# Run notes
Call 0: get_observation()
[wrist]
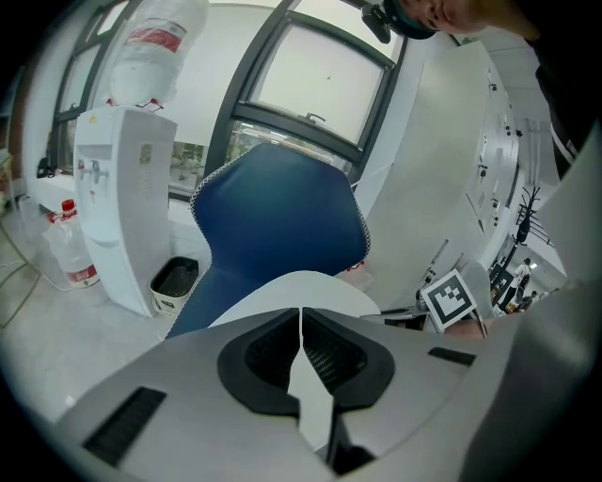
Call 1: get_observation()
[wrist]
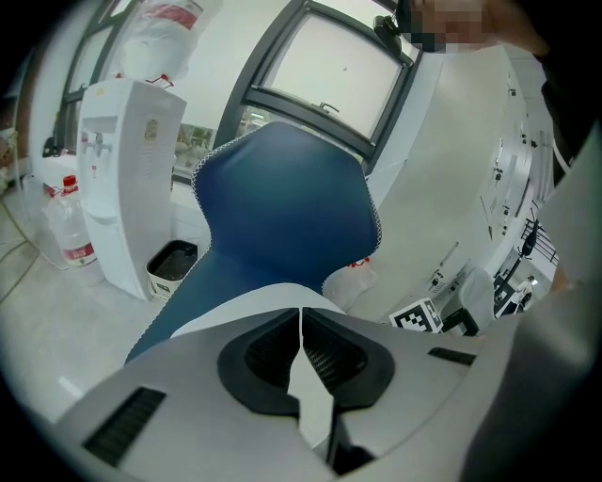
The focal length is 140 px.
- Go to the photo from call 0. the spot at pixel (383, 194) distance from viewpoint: 725 mm
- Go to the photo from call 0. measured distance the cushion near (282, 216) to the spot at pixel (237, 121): 892 mm
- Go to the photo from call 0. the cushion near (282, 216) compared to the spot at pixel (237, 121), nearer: The cushion near (282, 216)
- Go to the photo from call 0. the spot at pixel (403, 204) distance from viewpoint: 591 mm
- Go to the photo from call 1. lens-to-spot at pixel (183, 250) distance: 655 mm
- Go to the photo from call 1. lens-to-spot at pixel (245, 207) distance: 326 mm
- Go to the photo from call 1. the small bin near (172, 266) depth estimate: 568 mm
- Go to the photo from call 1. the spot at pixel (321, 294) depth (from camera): 447 mm
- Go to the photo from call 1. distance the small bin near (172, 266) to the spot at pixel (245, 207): 610 mm
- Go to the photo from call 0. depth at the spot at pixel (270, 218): 361 mm
